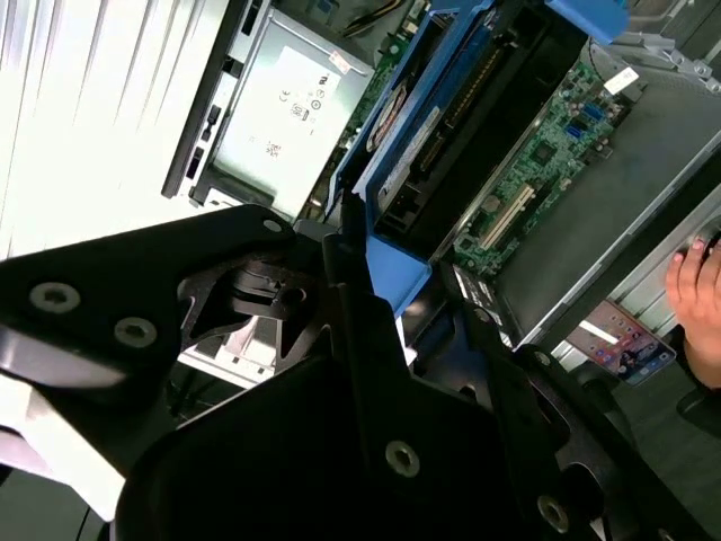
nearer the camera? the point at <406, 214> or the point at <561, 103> the point at <406, 214>
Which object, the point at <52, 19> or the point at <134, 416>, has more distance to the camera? the point at <52, 19>
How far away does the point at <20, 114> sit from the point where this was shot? 0.478 m
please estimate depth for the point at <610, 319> 0.578 m
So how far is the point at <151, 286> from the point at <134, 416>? 0.021 m
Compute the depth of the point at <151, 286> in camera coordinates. 0.076 m
